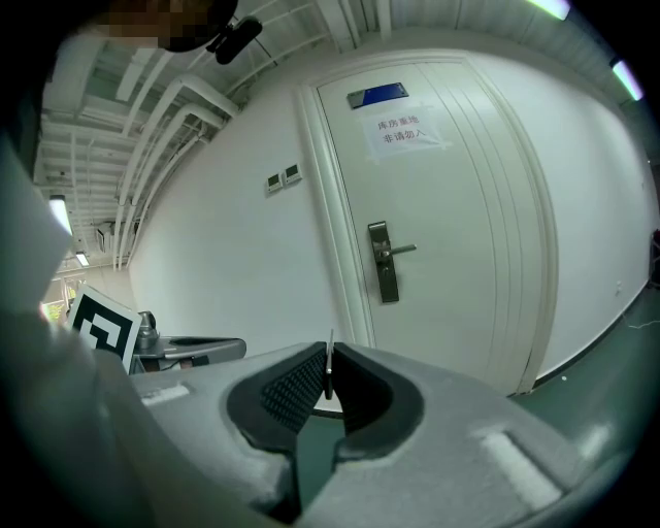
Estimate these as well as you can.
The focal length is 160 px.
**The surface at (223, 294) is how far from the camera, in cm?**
91.7

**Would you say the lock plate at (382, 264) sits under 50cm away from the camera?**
no

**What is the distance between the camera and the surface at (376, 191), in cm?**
57.4

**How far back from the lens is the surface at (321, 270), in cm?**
68.0

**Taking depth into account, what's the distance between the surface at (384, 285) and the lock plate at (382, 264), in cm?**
8.4

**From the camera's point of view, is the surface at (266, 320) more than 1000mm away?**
no

